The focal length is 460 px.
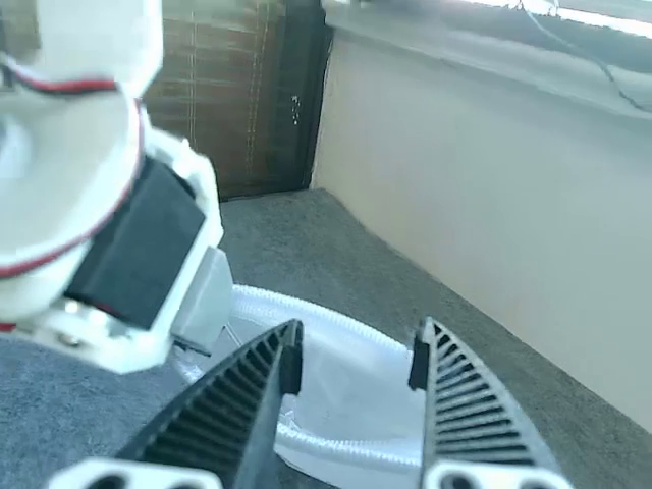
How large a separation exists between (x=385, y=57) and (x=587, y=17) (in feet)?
0.845

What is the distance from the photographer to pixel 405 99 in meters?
0.566

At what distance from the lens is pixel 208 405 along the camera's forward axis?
0.296 ft

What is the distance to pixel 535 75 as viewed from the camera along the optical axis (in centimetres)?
40.0

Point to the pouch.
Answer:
(336, 402)

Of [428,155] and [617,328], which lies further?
[428,155]

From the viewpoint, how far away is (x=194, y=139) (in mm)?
652

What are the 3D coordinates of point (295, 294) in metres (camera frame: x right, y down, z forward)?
(-0.046, 0.054, 0.495)

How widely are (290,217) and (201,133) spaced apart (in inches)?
6.86

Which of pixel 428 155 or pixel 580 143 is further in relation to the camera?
pixel 428 155

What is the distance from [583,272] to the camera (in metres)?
0.435

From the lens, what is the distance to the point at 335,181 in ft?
2.357

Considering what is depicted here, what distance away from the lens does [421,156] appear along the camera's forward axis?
1.852 ft

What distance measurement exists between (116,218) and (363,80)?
1.908 ft

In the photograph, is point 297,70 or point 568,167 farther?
point 297,70

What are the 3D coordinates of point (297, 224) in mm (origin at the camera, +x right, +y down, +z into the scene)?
(-56, -28, 634)

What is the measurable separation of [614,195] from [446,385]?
377 millimetres

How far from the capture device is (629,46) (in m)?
0.339
